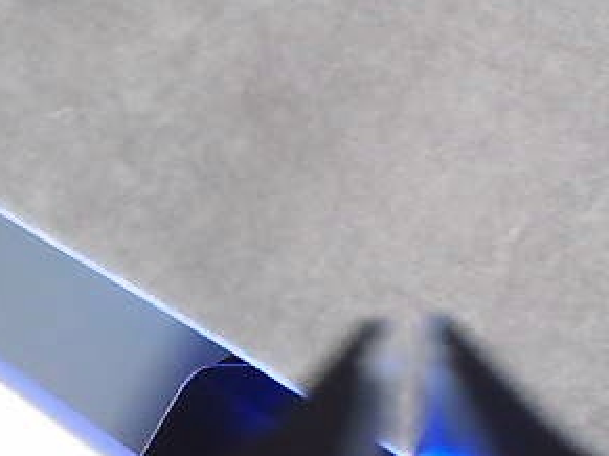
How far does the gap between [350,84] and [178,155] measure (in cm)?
6.9

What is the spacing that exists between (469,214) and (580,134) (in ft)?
0.15

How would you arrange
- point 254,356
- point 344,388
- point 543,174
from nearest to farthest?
point 344,388 < point 543,174 < point 254,356

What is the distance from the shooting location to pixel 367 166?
1.058 feet

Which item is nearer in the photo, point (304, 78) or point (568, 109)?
point (568, 109)

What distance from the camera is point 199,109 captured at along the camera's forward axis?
350 millimetres

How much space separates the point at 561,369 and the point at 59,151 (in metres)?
0.20

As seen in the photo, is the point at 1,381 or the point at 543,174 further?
the point at 1,381

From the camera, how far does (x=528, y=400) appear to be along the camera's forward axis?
0.950 ft

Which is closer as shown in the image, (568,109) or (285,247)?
(568,109)

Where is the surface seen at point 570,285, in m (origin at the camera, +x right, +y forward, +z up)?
(0.083, 0.291, -0.018)

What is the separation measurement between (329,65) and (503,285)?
0.10 metres

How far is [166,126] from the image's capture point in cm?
35.4

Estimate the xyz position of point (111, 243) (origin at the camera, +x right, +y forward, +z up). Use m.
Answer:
(-0.069, 0.354, -0.005)

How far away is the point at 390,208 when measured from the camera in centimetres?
31.7

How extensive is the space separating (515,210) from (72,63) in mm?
184

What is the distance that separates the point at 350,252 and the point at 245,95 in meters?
0.07

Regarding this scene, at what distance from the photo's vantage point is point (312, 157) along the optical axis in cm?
33.1

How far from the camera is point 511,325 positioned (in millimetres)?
295

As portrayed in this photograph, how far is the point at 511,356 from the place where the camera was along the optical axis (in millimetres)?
294

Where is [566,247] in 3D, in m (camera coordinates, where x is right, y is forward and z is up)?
(0.083, 0.293, -0.007)

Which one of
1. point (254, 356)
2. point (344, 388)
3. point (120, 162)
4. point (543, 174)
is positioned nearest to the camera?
point (344, 388)

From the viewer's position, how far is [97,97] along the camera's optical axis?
0.37 meters
